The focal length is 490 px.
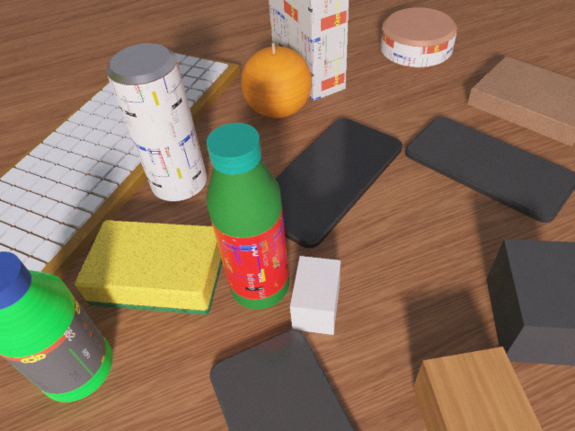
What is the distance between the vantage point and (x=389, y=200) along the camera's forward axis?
0.439 meters

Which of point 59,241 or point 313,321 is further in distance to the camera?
point 59,241

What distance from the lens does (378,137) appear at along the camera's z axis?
0.483m

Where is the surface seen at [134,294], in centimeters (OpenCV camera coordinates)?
(-11.3, 5.8, 36.2)

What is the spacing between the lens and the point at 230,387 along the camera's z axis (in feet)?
1.076

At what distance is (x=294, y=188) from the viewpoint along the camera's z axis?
44.5 cm

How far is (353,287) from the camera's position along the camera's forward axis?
1.254 feet

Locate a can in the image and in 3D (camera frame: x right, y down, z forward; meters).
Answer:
(158, 119), at (-0.100, -0.074, 0.379)

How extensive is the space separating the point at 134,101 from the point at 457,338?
293 millimetres

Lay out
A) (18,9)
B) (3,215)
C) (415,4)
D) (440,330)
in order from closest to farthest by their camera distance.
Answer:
(440,330) < (3,215) < (415,4) < (18,9)

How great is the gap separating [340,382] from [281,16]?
0.382 m

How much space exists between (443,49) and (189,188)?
331mm

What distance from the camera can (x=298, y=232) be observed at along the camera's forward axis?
411 millimetres

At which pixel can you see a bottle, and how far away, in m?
[247,217], 0.295 m

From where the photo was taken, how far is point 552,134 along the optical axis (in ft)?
1.558

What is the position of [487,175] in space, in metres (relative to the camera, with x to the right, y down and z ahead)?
(0.180, -0.036, 0.441)

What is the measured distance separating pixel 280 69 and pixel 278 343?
0.869ft

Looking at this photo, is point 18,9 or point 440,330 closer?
point 440,330

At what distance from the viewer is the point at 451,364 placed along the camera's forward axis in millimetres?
294

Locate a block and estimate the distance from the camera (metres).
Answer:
[315, 294], 0.341 metres

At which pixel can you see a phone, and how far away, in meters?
[493,168], 0.446 meters
